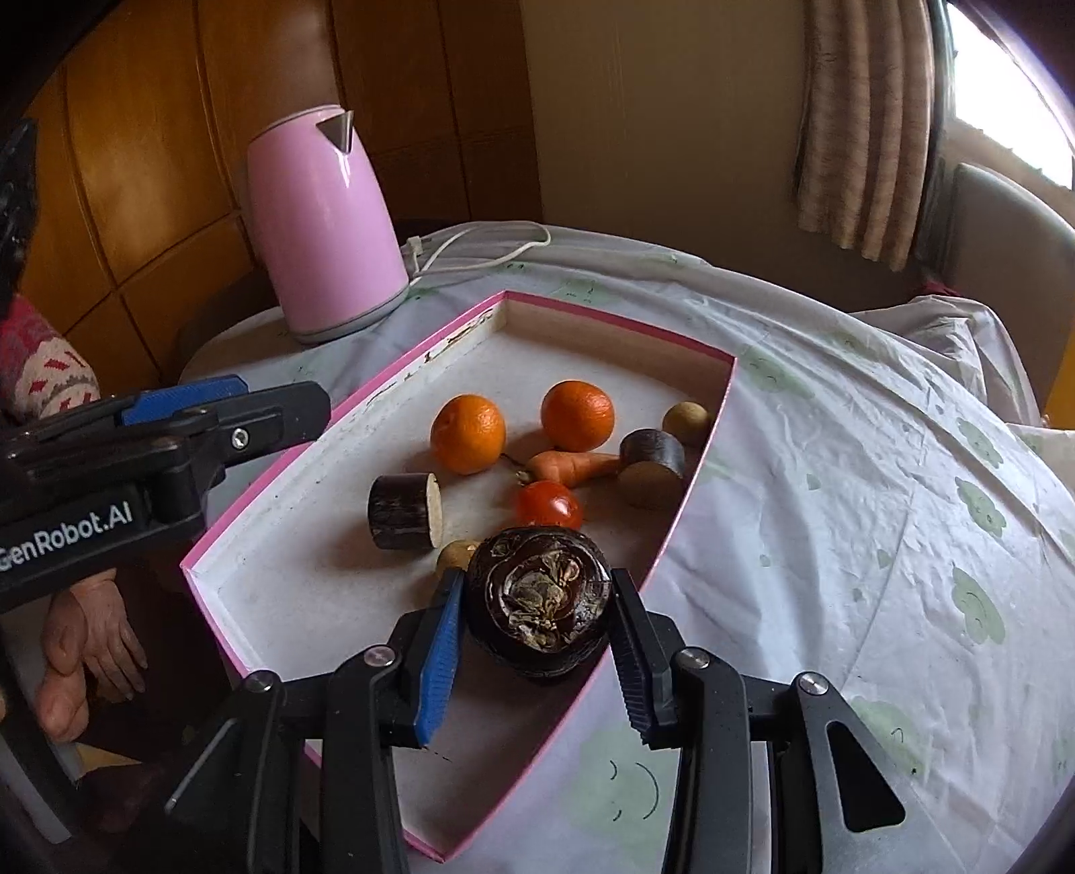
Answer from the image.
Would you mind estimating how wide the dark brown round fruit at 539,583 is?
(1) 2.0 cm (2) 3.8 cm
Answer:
(2) 3.8 cm
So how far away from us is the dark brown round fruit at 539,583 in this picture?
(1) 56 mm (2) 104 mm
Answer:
(2) 104 mm
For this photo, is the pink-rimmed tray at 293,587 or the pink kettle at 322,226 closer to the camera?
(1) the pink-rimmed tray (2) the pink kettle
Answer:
(1) the pink-rimmed tray
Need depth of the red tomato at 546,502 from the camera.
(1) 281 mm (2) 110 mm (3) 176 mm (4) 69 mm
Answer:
(3) 176 mm
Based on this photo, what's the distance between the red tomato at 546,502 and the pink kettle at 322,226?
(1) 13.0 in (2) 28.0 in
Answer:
(1) 13.0 in
